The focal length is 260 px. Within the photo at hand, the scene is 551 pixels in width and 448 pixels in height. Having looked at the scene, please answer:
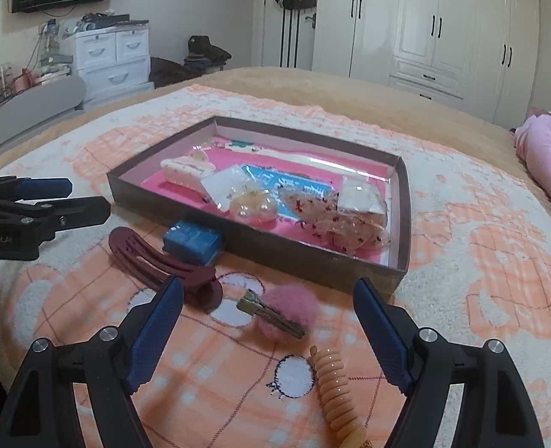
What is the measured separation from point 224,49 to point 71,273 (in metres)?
3.027

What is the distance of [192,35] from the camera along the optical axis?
1.916 metres

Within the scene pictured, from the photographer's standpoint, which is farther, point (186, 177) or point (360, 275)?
point (186, 177)

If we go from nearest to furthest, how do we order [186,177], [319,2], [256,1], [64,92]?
1. [186,177]
2. [64,92]
3. [319,2]
4. [256,1]

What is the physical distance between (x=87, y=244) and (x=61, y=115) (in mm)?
1279

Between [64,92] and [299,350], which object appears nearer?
[299,350]

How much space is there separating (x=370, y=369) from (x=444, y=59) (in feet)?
8.927

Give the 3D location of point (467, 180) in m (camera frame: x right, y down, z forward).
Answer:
(0.346, -0.074, 0.377)

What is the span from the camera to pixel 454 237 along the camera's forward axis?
0.814 feet

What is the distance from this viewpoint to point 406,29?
171.1cm

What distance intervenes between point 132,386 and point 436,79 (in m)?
2.774

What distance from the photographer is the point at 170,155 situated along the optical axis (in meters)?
0.329

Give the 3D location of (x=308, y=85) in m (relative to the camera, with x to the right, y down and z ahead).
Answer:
(0.136, -0.547, 0.936)

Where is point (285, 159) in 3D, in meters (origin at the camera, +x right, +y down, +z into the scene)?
(0.014, -0.091, 0.364)

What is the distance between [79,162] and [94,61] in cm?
123.1

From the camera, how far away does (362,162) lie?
0.349 m

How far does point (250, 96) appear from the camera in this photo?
0.667 metres

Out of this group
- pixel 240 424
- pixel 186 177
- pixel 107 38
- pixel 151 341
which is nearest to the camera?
pixel 151 341

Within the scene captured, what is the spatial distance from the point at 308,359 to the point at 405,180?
22.5 centimetres

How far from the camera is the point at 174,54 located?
72.96 inches

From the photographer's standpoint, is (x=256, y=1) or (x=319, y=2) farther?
(x=256, y=1)

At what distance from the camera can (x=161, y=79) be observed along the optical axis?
1.446 m

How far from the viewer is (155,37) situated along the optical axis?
1.578 metres
